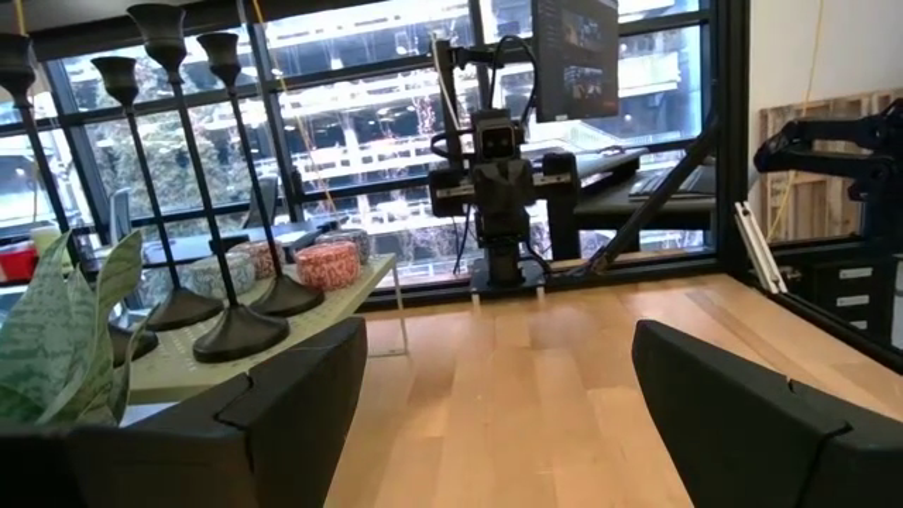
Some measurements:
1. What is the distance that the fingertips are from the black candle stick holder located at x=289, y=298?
approx 33.9 centimeters
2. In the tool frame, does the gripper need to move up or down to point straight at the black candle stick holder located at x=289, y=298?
down
